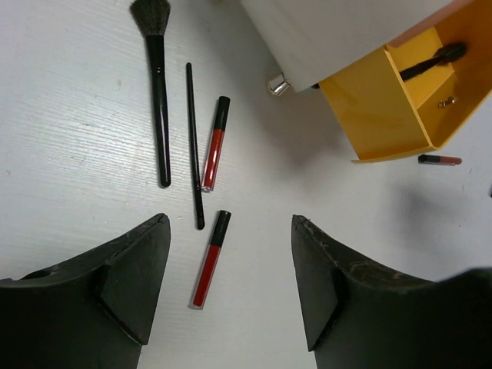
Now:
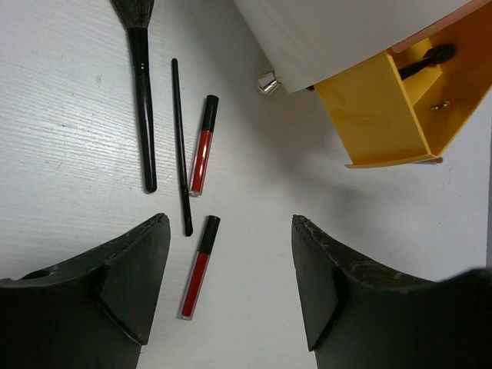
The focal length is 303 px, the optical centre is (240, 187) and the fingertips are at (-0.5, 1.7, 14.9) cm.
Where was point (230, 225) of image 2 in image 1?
[241, 220]
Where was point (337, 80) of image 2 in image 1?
[340, 78]
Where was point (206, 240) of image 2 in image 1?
[217, 233]
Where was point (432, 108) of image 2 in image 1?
[440, 105]
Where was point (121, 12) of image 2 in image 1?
[140, 22]
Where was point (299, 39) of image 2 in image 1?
[302, 40]
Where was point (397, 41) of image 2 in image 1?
[394, 37]
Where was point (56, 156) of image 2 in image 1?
[80, 152]
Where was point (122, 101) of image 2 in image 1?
[140, 102]
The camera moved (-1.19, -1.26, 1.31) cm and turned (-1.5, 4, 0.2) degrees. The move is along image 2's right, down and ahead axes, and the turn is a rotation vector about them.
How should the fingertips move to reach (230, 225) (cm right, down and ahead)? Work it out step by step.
Same point in image 1: (241, 220)
Lens distortion: small
Corrected for the turn = (241, 220) rotated by (1.5, -4, -0.2) degrees = (220, 212)
Disparity in y = 212 - 225 = -13 px
Pixels from centre = 212 - 187 = 25 px
Depth = (focal length × move down - pixels from centre × move ahead) / disparity = (303 × (-1.26) - 25 × 1.31) / (-13) = (-381.78 - 32.75) / (-13) = -414.53 / (-13) = 31.9 cm
Right of the camera = (x - centre x) × depth / focal length = (230 - 240) × 31.9 / 303 = -1.1 cm
Down from the camera = (y - centre y) × depth / focal length = (225 - 187) × 31.9 / 303 = 4.0 cm
Offset = (right, down, depth) - fingertips = (-1.1, 4.0, 31.9) - (-0.5, 1.7, 14.9) = (-0.6, 2.3, 17.0) cm
Between the fingers? no
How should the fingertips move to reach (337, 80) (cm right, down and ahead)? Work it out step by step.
Same point in image 1: (340, 78)
Lens distortion: small
Corrected for the turn = (340, 78) rotated by (1.5, -4, -0.2) degrees = (317, 71)
Disparity in x = 317 - 337 = -20 px
Pixels from centre = 317 - 240 = 77 px
Depth = (focal length × move right - pixels from centre × move ahead) / disparity = (303 × (-1.19) - 77 × 1.31) / (-20) = (-360.57 - 100.87) / (-20) = -461.44 / (-20) = 23.1 cm
Right of the camera = (x - centre x) × depth / focal length = (337 - 240) × 23.1 / 303 = 7.4 cm
Down from the camera = (y - centre y) × depth / focal length = (80 - 187) × 23.1 / 303 = -8.2 cm
Offset = (right, down, depth) - fingertips = (7.4, -8.2, 23.1) - (-0.5, 1.7, 14.9) = (7.9, -9.9, 8.2) cm
Between the fingers? no
